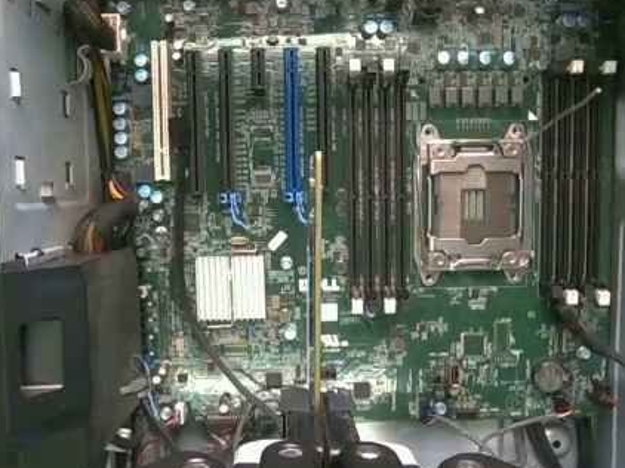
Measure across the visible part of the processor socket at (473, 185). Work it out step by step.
Actual size ≈ 8.3 cm
Opposite edges: (473, 139), (473, 270)
Size in the image = 270 - 139 = 131 px
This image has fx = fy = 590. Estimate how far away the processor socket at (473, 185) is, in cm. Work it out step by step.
Distance = focal length × actual size / size in the image = 590 × 8.3 / 131 = 37.4 cm
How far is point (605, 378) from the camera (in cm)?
38.6
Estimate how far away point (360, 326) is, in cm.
38.4
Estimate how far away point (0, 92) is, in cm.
24.1
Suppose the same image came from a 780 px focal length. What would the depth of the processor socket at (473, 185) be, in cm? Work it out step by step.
Distance = focal length × actual size / size in the image = 780 × 8.3 / 131 = 49.4 cm
